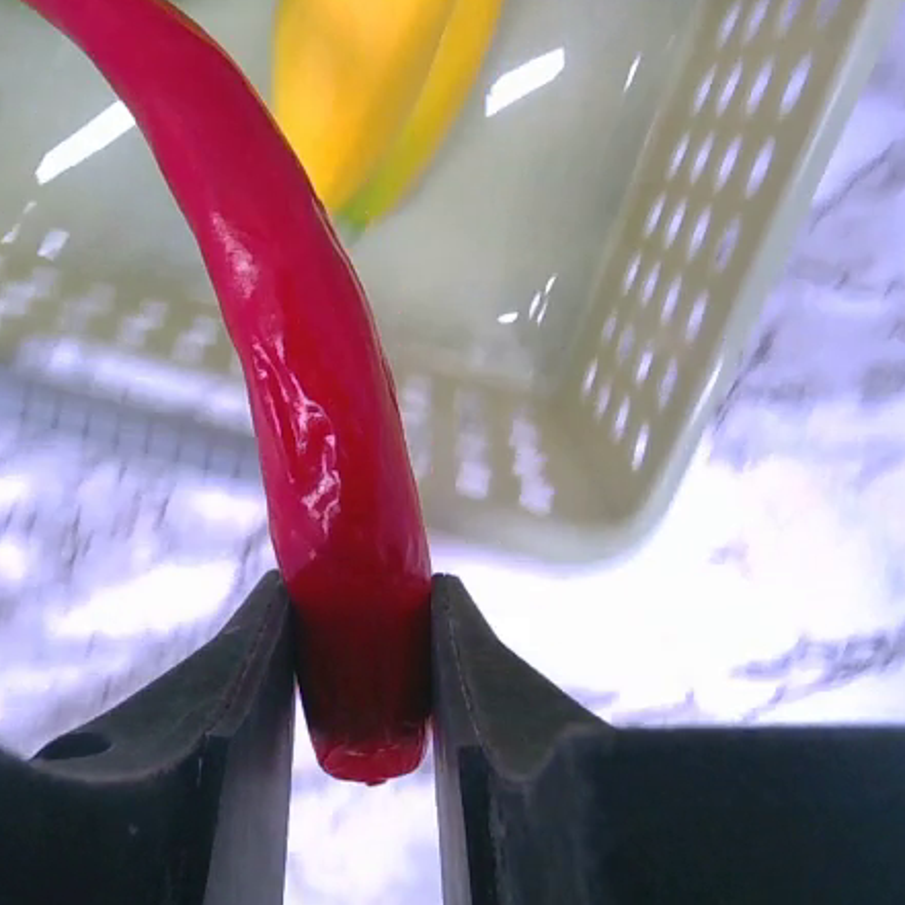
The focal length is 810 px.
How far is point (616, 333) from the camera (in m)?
0.21
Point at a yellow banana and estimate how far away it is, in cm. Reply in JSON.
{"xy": [353, 46], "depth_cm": 16.6}
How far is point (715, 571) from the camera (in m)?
0.27
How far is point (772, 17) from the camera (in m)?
0.16
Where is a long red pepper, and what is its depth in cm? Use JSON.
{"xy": [341, 489], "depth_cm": 11.7}
